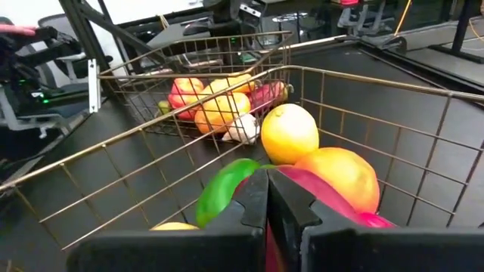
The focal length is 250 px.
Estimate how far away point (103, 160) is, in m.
0.41
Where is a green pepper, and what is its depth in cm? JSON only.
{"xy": [214, 200], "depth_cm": 18.9}
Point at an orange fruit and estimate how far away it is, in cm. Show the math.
Position in the image: (290, 134)
Opposite edges: (265, 148), (312, 118)
Size in pixels = √((312 − 265)² + (148 − 118)²) = 56 px
Physical size ≈ 5.8 cm
Depth = focal length × physical size / size in pixels = 250 × 5.8 / 56 = 25.9 cm
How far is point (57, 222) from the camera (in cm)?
30.1
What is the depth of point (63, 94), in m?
0.75
